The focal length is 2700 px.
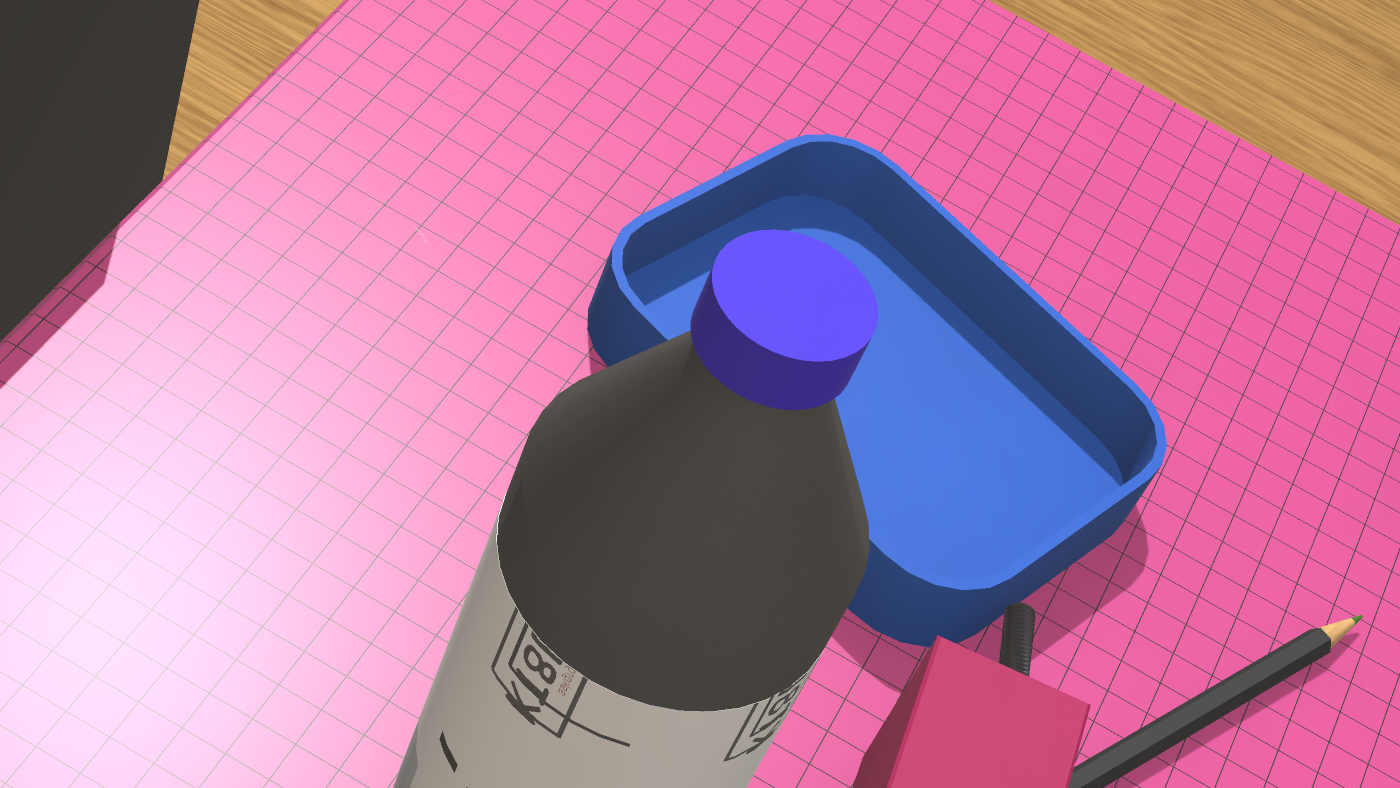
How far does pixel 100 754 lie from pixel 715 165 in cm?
26.7

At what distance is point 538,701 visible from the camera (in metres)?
0.508

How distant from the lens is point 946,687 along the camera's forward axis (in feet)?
1.973

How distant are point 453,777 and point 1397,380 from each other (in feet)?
1.207

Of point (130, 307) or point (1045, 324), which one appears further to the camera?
point (1045, 324)

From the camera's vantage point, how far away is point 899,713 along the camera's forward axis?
2.022 ft

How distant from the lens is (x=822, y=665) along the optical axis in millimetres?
664

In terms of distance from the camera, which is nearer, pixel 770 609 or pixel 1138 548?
pixel 770 609

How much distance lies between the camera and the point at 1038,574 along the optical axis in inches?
27.08

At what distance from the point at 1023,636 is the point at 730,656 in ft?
0.666

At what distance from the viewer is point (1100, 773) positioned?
65.8 cm

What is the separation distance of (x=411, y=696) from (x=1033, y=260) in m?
0.252

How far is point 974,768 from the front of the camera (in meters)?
0.589

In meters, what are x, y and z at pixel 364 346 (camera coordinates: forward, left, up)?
(0.688, 0.085, 0.012)

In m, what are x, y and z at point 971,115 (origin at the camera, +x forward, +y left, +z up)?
(0.817, -0.082, 0.084)

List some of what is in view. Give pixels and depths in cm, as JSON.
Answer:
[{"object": "bottle", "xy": [667, 548], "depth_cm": 47.7}]

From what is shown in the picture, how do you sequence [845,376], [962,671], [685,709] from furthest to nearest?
[962,671], [685,709], [845,376]

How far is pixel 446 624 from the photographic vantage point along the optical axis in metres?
0.639
